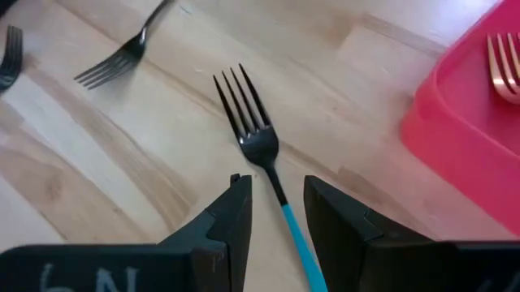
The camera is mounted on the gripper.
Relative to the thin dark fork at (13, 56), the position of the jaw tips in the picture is lower.
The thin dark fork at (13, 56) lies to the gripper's left.
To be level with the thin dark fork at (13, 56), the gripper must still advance 159 millimeters.
